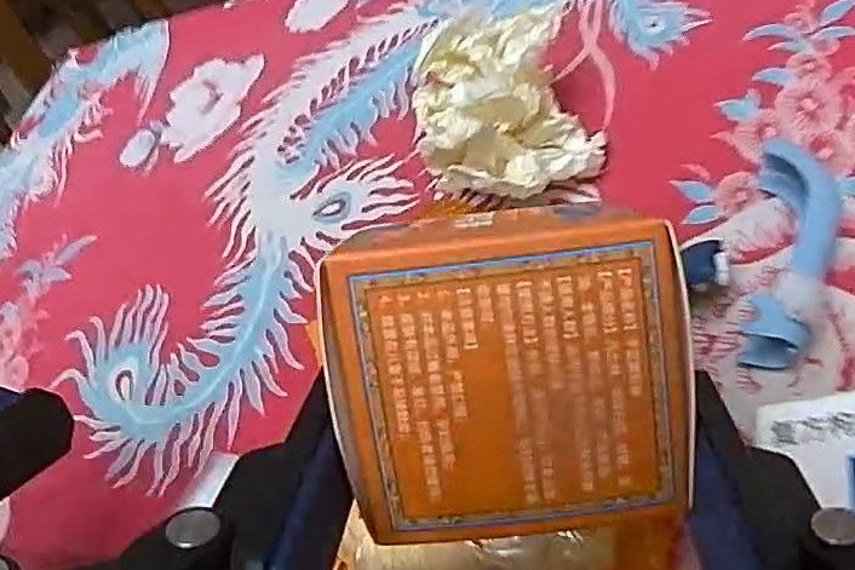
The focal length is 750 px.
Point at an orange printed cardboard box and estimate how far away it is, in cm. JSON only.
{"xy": [508, 363], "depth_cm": 9.6}
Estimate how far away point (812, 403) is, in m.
0.158
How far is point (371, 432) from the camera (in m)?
0.097
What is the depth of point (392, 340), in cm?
9.6
